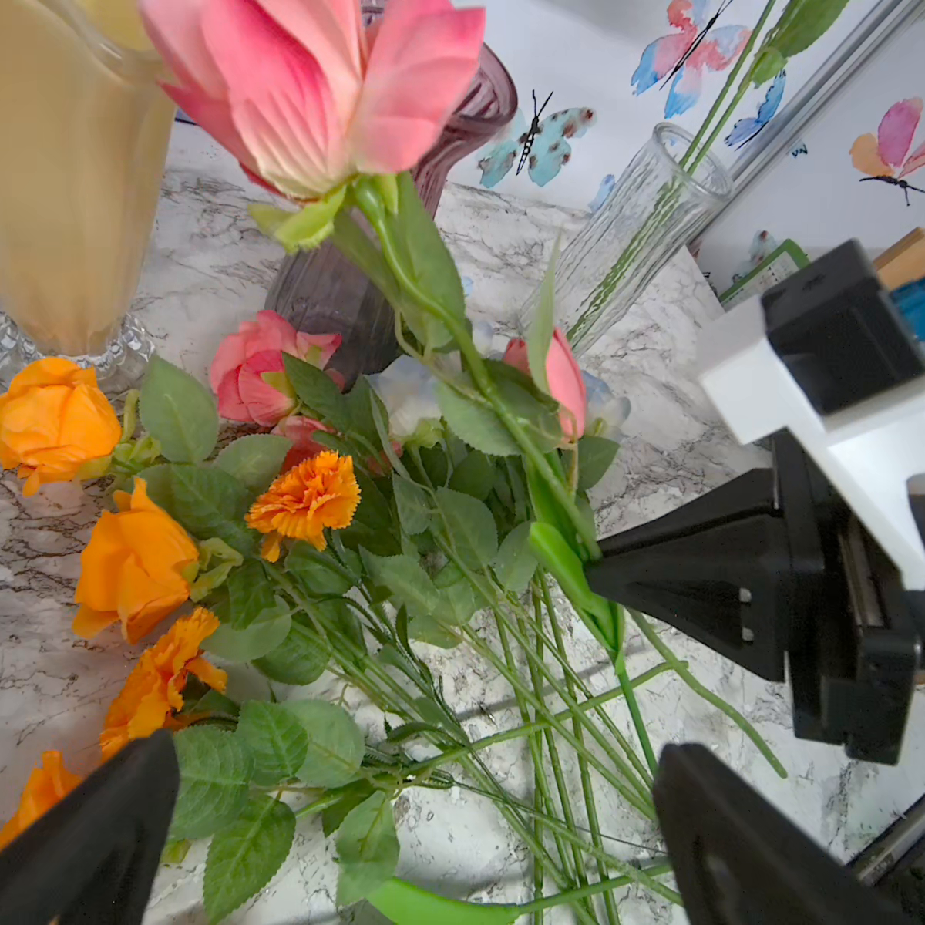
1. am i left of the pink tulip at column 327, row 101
no
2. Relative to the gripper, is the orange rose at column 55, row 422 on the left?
yes
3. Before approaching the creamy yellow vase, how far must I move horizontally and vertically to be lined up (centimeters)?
Jog 12.6 cm to the left and 11.3 cm up.
